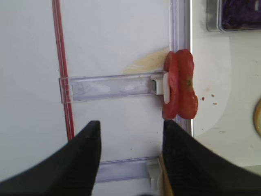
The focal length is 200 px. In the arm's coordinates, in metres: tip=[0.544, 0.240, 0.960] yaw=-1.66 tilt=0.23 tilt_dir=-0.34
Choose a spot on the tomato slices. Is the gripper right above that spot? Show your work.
Tomato slices: pixel (181, 90)
Spot straight below the gripper: (123, 88)
Error right in the image ≈ 0.072 m
Error up in the image ≈ 0.004 m
Image right, in the arm's axes = (cos(yaw), sin(yaw)) = (cos(-1.66), sin(-1.66)) = (-0.089, -0.996)
Image up, in the arm's axes = (-sin(yaw), cos(yaw)) = (0.996, -0.089)
Move = error right × image right + error up × image up = 0.072 × (-0.089, -0.996) + 0.004 × (0.996, -0.089) = (-0.002, -0.072) m
New position = tip + move = (0.544, 0.240) + (-0.002, -0.072) = (0.542, 0.168) m
Distance to move = √((-0.002)² + (-0.072)²) = 0.072 m
Lined up (within 0.02 m)? 0.072 ≥ 0.02, so no
